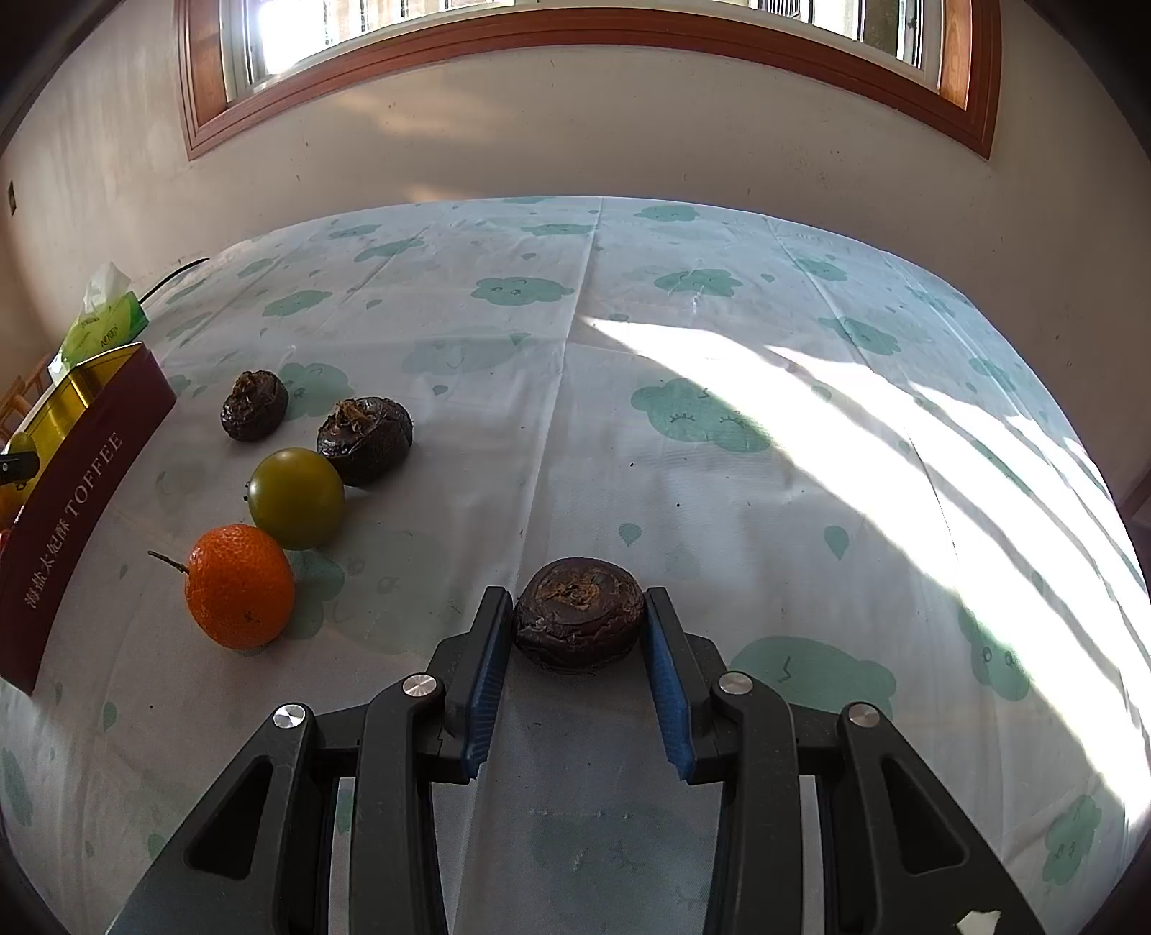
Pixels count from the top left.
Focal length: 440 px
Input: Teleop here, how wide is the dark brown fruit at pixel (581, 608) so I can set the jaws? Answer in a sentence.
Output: For the dark brown fruit at pixel (581, 608), the width is 0.033 m.
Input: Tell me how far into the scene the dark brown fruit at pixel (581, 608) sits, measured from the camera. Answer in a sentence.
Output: The depth of the dark brown fruit at pixel (581, 608) is 0.106 m.
